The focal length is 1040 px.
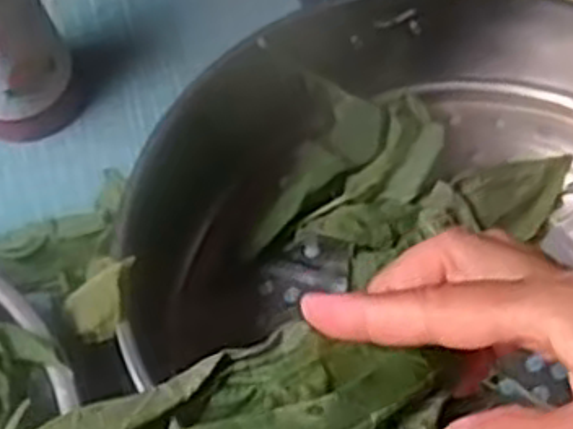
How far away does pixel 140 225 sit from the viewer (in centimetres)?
51.1

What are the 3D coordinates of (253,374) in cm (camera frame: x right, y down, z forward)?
(-1.1, 5.5, 36.1)

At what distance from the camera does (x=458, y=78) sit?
63.7 cm

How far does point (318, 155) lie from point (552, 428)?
1.049 feet

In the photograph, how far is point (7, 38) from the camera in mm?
598

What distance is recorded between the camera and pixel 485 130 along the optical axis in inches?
24.26

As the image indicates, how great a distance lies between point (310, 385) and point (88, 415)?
0.073 m

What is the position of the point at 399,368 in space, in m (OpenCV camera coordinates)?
(0.037, 0.050, 0.341)

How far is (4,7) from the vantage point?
0.589 meters

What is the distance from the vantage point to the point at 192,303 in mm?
578

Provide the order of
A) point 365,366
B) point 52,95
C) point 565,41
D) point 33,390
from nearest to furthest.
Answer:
1. point 365,366
2. point 33,390
3. point 565,41
4. point 52,95

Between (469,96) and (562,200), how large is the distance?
3.58 inches

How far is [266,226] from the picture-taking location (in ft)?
1.895

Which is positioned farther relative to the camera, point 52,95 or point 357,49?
point 52,95

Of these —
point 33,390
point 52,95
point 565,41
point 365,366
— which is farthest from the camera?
point 52,95

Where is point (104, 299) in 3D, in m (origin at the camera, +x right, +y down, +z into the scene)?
(-0.079, 0.037, 0.467)

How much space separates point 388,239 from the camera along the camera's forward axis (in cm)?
55.5

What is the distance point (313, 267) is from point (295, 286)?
1.6cm

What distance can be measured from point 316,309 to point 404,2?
271mm

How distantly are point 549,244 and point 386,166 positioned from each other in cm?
10.0

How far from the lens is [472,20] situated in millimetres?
596

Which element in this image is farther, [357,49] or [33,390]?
[357,49]
